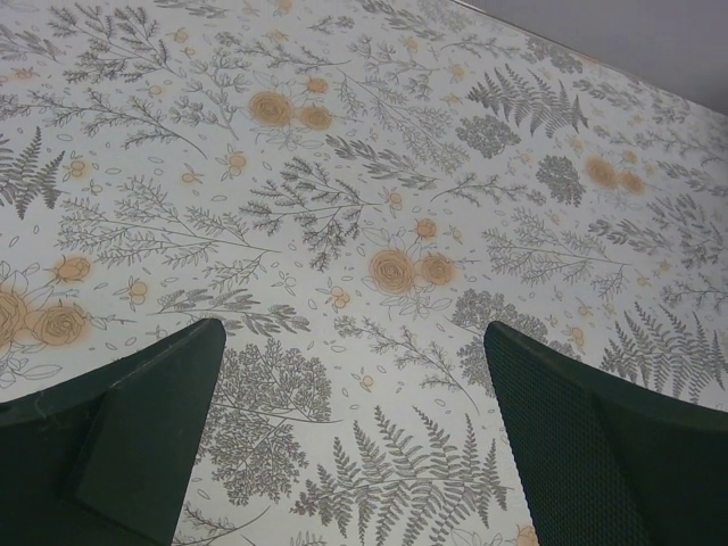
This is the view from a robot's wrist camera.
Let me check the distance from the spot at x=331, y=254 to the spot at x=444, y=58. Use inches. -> ~11.0in
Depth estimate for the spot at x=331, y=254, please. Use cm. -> ~35.9cm
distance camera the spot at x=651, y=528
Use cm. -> ~6.7cm
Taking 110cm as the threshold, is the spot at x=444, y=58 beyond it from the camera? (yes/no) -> no
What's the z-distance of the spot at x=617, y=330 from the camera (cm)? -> ~41.0cm
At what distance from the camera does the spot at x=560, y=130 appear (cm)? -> ~49.4cm
